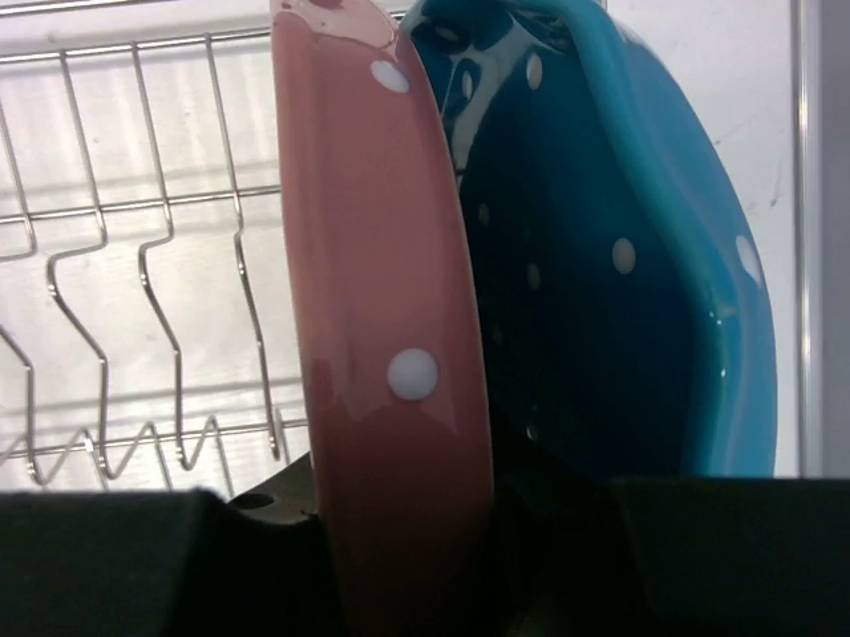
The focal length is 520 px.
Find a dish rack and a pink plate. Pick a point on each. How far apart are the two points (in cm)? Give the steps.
Dish rack: at (152, 377), depth: about 26.5 cm
Pink plate: at (376, 239), depth: about 7.4 cm
Gap in the image plane: about 14.1 cm
Depth gap = 26.5 - 7.4 = 19.1 cm
Distance = sqrt(gap in the image plane^2 + depth gap^2) = sqrt(14.1^2 + 19.1^2) = 23.7 cm
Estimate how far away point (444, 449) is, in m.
0.073
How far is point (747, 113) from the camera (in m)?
0.242
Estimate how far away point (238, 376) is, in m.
0.266
